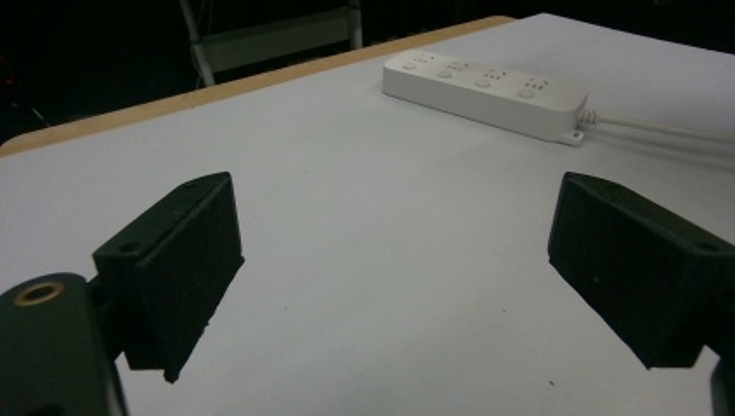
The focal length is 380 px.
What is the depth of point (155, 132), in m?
0.389
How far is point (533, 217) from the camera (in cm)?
26.7
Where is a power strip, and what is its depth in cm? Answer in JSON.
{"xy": [529, 104], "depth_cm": 33.6}
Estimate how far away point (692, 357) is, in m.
0.070
